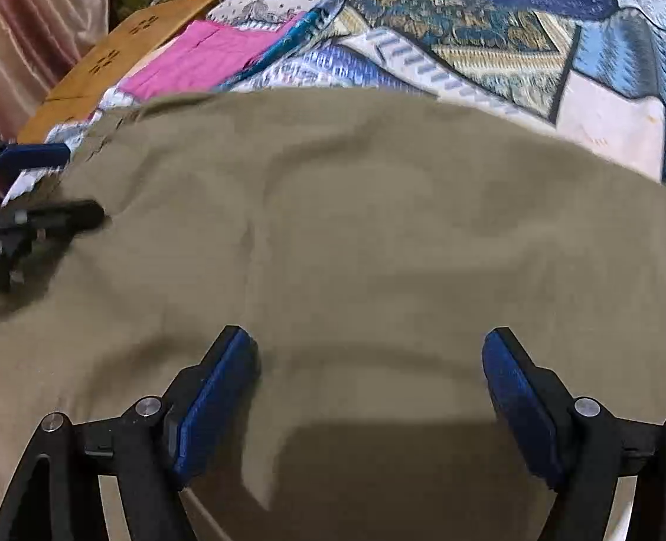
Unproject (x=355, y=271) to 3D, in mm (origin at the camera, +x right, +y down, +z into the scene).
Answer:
(8, 0, 134)

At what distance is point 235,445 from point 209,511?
29mm

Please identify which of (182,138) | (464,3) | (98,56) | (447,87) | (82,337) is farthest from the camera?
(98,56)

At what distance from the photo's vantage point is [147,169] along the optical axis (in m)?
0.17

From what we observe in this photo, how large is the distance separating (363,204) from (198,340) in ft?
0.28

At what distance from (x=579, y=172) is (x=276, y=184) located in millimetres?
146

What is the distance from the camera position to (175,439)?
0.07m

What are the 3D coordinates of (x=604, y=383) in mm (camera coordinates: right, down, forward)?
(100, 45, 104)

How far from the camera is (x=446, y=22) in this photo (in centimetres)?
20.7

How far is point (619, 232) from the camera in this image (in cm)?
13.1

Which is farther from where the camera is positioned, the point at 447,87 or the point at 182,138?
the point at 447,87

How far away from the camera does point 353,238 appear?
0.14 m

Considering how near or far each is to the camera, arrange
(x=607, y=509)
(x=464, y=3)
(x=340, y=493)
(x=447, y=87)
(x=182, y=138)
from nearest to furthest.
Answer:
(x=607, y=509) → (x=340, y=493) → (x=182, y=138) → (x=447, y=87) → (x=464, y=3)

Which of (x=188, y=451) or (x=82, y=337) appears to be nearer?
(x=188, y=451)

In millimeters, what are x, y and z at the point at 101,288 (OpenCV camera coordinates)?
(-104, 10, 140)

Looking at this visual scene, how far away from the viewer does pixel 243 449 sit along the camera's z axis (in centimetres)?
11.0

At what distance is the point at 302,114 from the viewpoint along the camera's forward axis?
16.7 centimetres

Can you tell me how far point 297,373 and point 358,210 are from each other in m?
0.07

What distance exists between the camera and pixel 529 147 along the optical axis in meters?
0.15

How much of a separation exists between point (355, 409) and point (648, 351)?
12.1 centimetres

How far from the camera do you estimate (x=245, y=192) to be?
154 mm

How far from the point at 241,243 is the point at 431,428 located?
0.10 m

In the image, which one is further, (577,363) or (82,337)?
(82,337)
